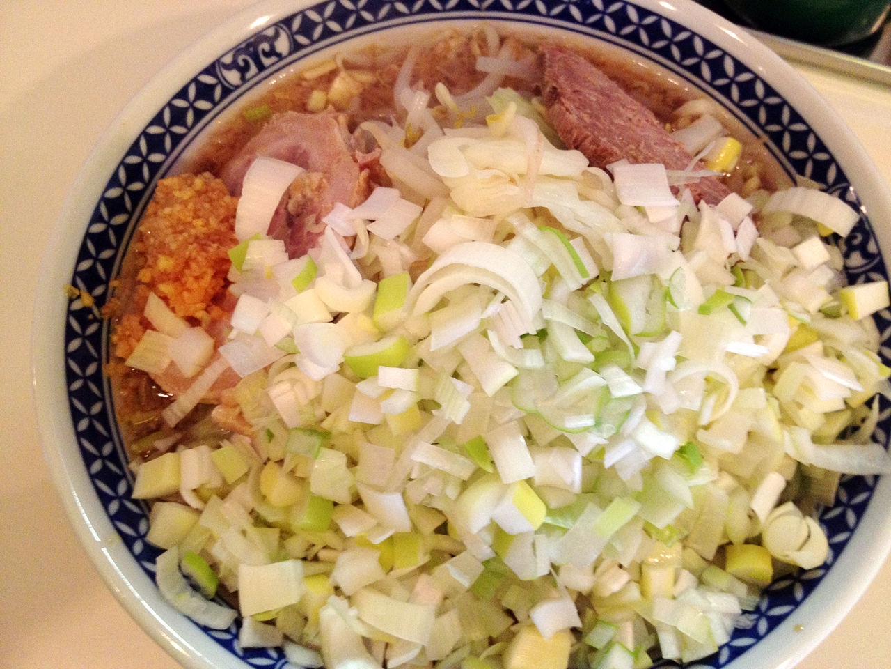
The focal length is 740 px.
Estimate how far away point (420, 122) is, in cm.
20.6
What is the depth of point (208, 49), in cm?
18.9
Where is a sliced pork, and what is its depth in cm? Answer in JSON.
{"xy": [610, 120], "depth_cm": 19.8}
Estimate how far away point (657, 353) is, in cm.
16.4
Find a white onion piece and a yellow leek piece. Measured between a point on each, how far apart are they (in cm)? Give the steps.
White onion piece: at (490, 274), depth ~ 16.3 cm
Yellow leek piece: at (377, 355), depth ~ 16.2 cm
Offset across the image ~ 3.0 cm
Depth offset = 16.3 - 16.2 = 0.1 cm
Straight-line distance = sqrt(offset across the image**2 + depth offset**2) = sqrt(3.0**2 + 0.1**2) = 3.0 cm
